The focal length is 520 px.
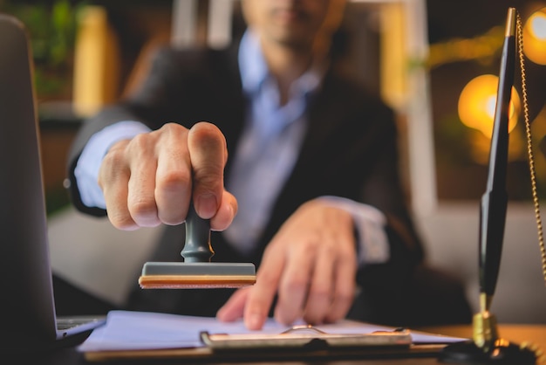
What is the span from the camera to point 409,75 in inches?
56.9

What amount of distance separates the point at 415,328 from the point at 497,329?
25 centimetres

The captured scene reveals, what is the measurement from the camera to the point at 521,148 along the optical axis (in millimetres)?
1342

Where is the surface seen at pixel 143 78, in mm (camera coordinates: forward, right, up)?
(1021, -255, 206)

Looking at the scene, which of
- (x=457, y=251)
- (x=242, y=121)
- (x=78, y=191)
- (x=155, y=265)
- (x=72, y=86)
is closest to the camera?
(x=155, y=265)

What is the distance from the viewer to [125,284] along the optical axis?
0.99m

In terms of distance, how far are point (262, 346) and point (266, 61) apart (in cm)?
77

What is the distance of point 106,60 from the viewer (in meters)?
1.48

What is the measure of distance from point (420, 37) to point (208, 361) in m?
1.46

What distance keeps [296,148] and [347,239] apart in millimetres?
480

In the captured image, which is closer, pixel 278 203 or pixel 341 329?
pixel 341 329

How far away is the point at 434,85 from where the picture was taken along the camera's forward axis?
62.9 inches

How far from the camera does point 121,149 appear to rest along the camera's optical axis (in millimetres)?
284

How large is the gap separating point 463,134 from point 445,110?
7.4 inches

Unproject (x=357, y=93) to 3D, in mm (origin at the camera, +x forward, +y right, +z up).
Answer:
(1067, 174, 183)

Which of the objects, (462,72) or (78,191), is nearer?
(78,191)

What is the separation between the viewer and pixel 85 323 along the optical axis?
34 cm

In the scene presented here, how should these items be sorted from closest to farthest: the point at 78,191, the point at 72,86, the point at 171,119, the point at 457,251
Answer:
the point at 171,119
the point at 78,191
the point at 457,251
the point at 72,86

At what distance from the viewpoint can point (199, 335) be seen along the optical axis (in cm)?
31

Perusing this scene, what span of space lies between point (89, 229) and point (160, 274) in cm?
85

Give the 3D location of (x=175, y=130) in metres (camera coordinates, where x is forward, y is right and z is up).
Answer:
(0.26, -0.05, 0.03)

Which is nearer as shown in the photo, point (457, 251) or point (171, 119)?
point (171, 119)

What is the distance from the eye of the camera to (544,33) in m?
0.69
